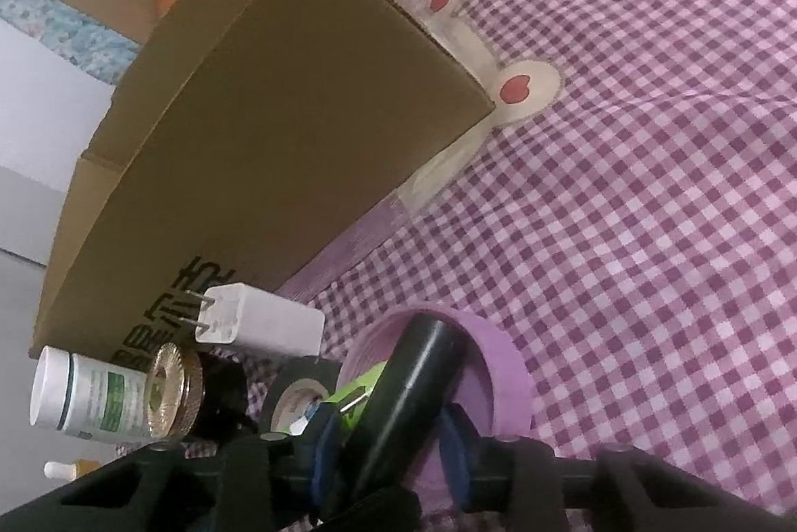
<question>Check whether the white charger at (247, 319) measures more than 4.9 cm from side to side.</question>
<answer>no</answer>
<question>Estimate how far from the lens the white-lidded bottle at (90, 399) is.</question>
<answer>25.2 cm</answer>
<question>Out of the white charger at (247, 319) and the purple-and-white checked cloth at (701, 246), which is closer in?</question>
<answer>the purple-and-white checked cloth</answer>
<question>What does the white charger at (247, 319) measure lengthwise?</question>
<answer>6.0 cm</answer>
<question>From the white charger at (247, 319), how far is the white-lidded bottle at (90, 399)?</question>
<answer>13.1 cm</answer>
